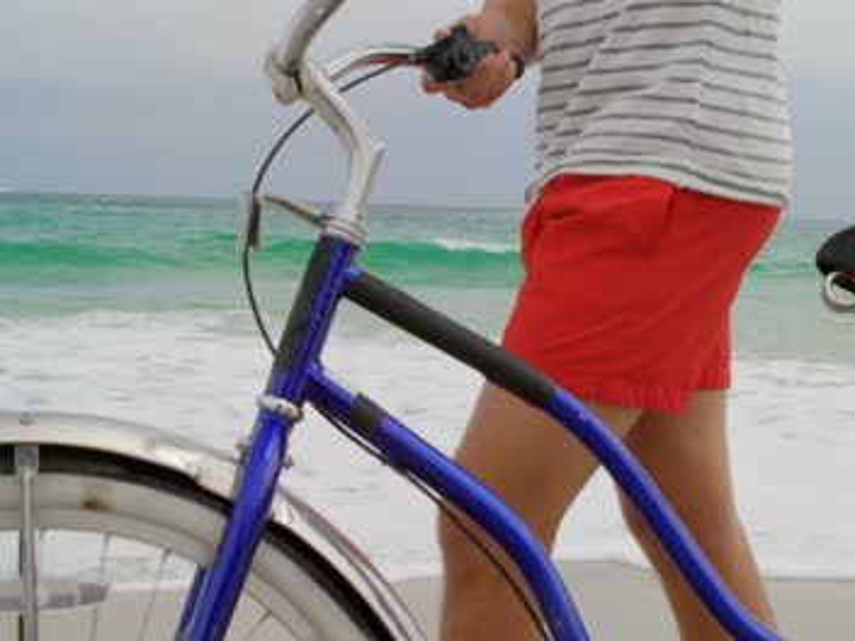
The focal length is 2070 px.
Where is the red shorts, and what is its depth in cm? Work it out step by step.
Location: (632, 287)
Edges: (513, 353), (778, 210)
Size in pixels = √((778 - 513)² + (353 - 210)²) = 301 px
Real size ≈ 30.7 cm
Depth = focal length × real size / size in pixels = 2070 × 30.7 / 301 = 211.1 cm
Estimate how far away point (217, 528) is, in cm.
180.9
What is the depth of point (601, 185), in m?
2.102
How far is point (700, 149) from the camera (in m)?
2.095
